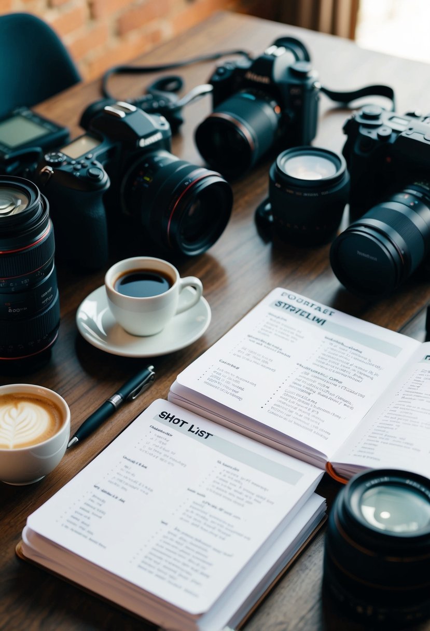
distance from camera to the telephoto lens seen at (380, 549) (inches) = 29.9
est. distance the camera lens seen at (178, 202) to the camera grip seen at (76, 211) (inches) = 3.8
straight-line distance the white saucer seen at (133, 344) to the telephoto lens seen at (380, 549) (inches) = 13.0
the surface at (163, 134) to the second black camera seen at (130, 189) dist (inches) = 2.6
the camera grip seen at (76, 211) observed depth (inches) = 41.2
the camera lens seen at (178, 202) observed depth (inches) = 41.8
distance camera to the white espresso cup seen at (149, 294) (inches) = 39.3
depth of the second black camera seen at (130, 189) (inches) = 43.7
